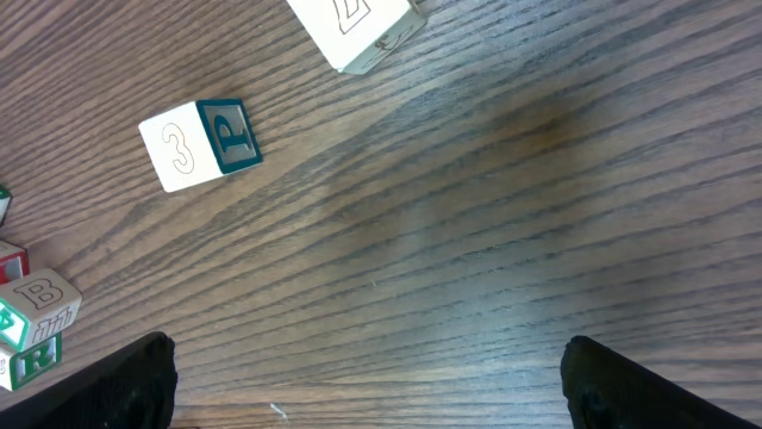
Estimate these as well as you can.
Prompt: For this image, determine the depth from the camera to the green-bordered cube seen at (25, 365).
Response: 23.9 centimeters

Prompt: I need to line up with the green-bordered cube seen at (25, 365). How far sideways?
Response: left: 22.0 centimeters

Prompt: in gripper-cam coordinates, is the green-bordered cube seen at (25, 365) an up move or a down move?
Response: down

